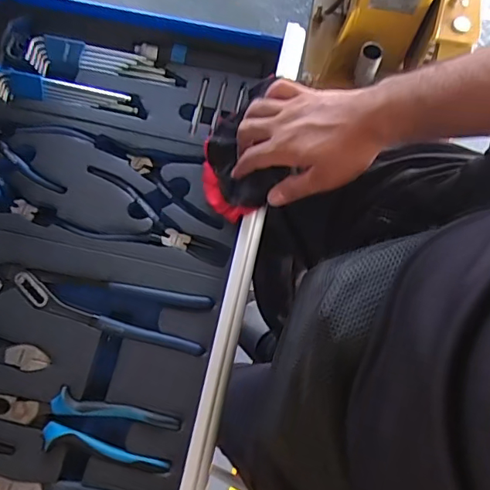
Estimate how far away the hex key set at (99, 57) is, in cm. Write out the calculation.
Opposite edges: (24, 58), (166, 69)
True size across the view ≈ 17.1 cm
Size in the image = √((166 − 24)² + (69 − 58)²) = 142 px
Focal length ≈ 500 px
Distance = focal length × true size ÷ size in the image = 500 × 17.1 ÷ 142 = 60.2 cm
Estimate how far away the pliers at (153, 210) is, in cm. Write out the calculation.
Opposite edges: (87, 167), (225, 265)
True size across the view ≈ 18.2 cm
Size in the image = √((225 − 87)² + (265 − 167)²) = 169 px
Distance = focal length × true size ÷ size in the image = 500 × 18.2 ÷ 169 = 53.8 cm
